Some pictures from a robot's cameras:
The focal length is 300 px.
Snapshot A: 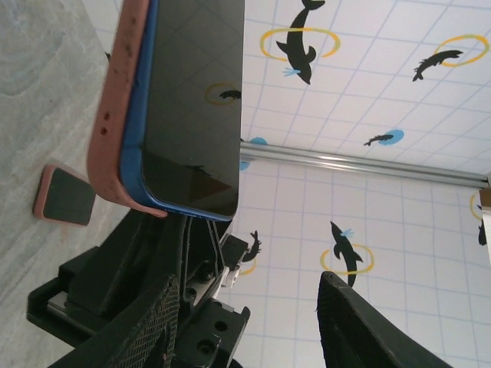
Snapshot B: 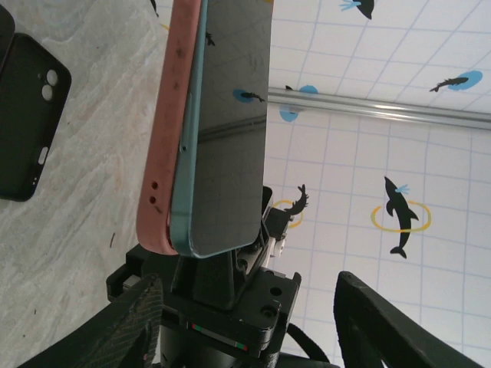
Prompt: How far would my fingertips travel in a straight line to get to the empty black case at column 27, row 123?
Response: Approximately 30.6 cm.

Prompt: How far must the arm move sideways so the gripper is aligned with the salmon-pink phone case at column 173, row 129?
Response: Left 2.4 cm.

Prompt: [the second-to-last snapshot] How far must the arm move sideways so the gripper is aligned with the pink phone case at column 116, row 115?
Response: Left 3.9 cm.

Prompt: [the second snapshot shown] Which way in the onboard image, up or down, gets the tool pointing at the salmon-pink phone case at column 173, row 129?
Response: Up.

